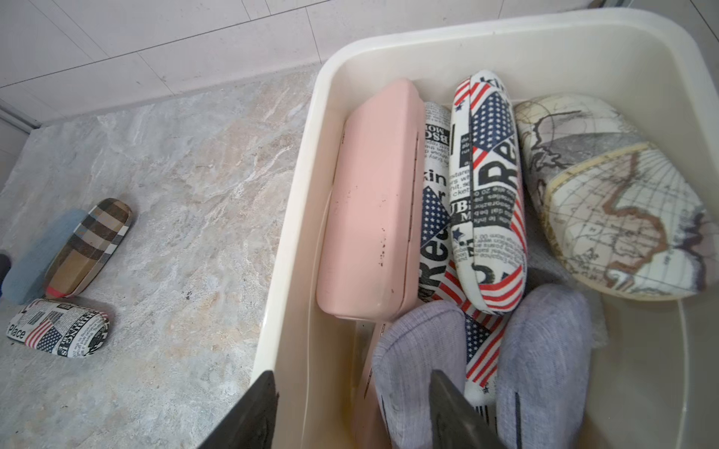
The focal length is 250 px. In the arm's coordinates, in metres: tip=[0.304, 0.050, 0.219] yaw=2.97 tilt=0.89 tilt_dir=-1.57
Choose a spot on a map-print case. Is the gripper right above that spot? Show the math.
Map-print case: at (615, 202)
Spot straight below the gripper: (367, 373)
Offset right in the picture ≈ 0.131 m
Offset up in the picture ≈ 0.076 m
Picture right, in the arm's axes = (cos(yaw), sin(yaw)) = (cos(2.97), sin(2.97)) = (-0.985, 0.171)
Picture up, in the arm's axes = (-sin(yaw), cos(yaw)) = (-0.171, -0.985)
Move = offset right × picture right + offset up × picture up = 0.131 × (-0.985, 0.171) + 0.076 × (-0.171, -0.985) = (-0.142, -0.052) m
Goal = tip + move = (0.304, 0.050) + (-0.142, -0.052) = (0.162, -0.002) m
Distance to move = √((-0.142)² + (-0.052)²) = 0.151 m
Lined up (within 0.02 m)? 0.151 ≥ 0.02, so no
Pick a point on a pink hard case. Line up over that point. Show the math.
Pink hard case: at (373, 202)
Spot straight below the gripper: (367, 373)
Offset right in the picture ≈ 0.007 m
Offset up in the picture ≈ 0.093 m
Picture right, in the arm's axes = (cos(yaw), sin(yaw)) = (cos(2.97), sin(2.97)) = (-0.985, 0.171)
Picture up, in the arm's axes = (-sin(yaw), cos(yaw)) = (-0.171, -0.985)
Move = offset right × picture right + offset up × picture up = 0.007 × (-0.985, 0.171) + 0.093 × (-0.171, -0.985) = (-0.023, -0.090) m
Goal = tip + move = (0.304, 0.050) + (-0.023, -0.090) = (0.281, -0.040) m
Distance to move = √((-0.023)² + (-0.090)²) = 0.093 m
Already lined up (within 0.02 m)? 0.093 ≥ 0.02, so no
